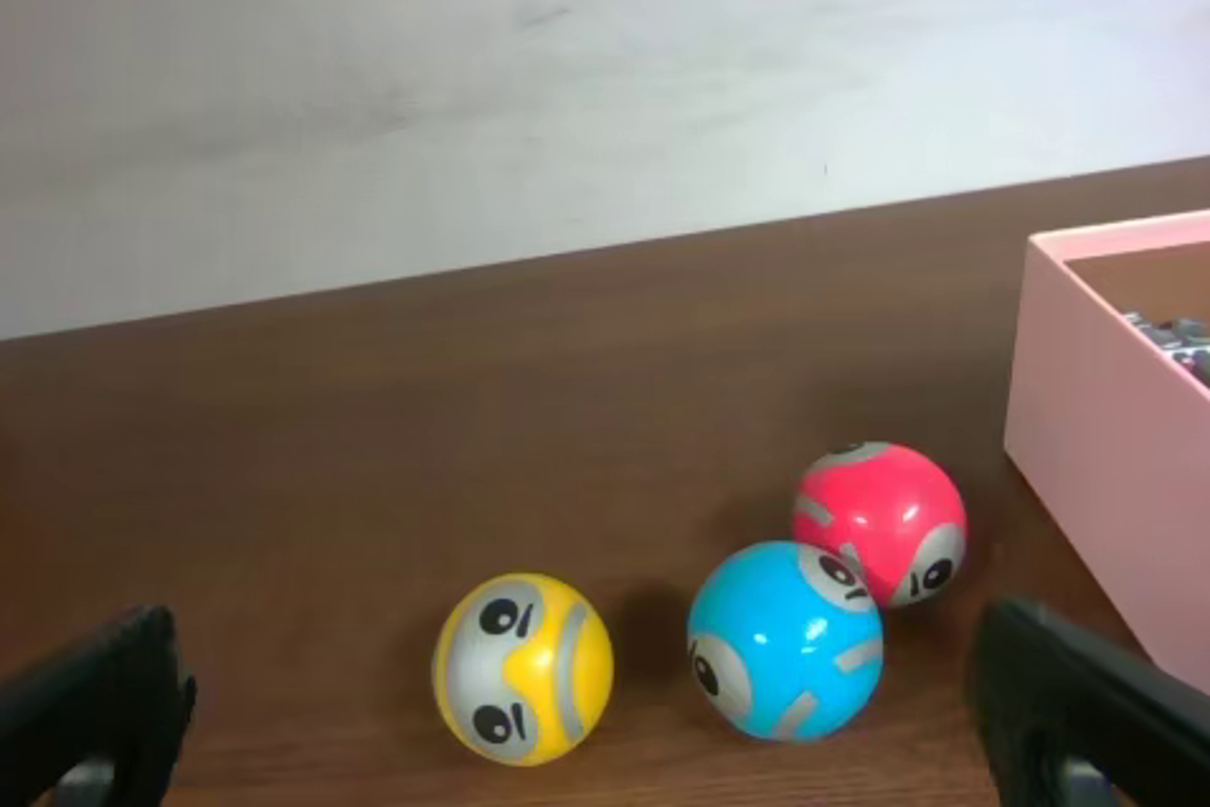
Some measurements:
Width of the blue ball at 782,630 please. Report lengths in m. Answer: Approx. 0.056 m.
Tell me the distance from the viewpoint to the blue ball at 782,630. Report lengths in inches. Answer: Approx. 9.2 in.
